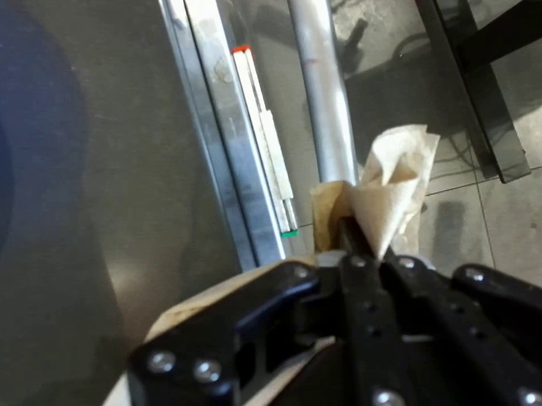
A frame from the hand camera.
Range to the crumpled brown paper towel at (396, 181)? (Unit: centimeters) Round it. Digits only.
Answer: 14
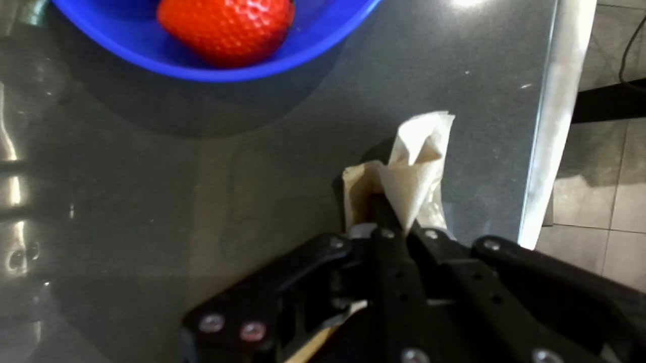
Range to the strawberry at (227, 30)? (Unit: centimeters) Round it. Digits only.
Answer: 13
